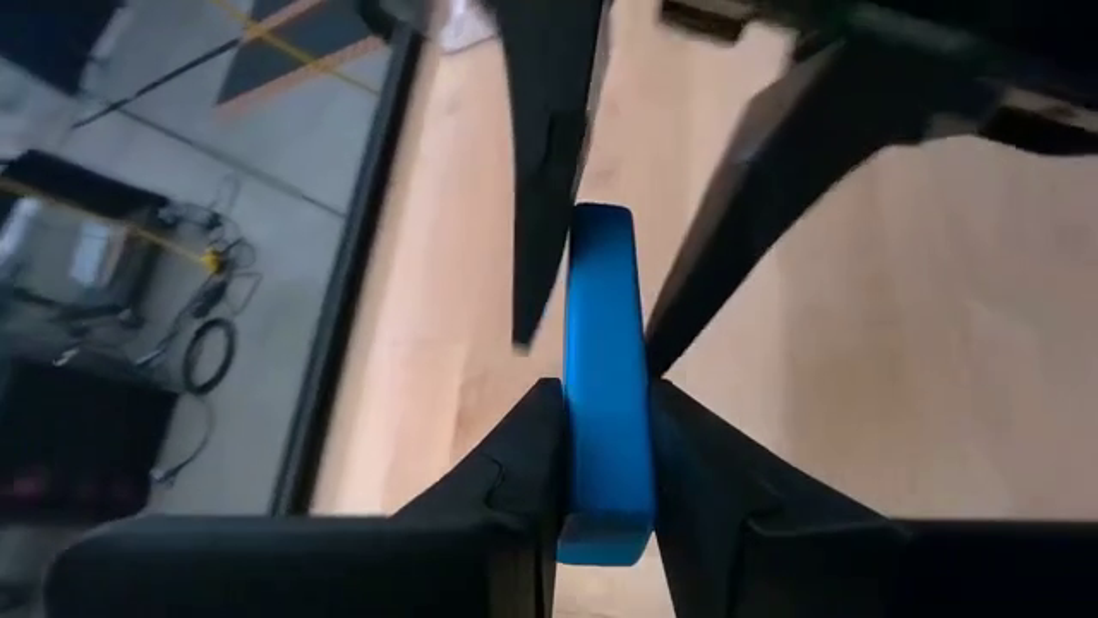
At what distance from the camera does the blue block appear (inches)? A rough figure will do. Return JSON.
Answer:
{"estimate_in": 4}
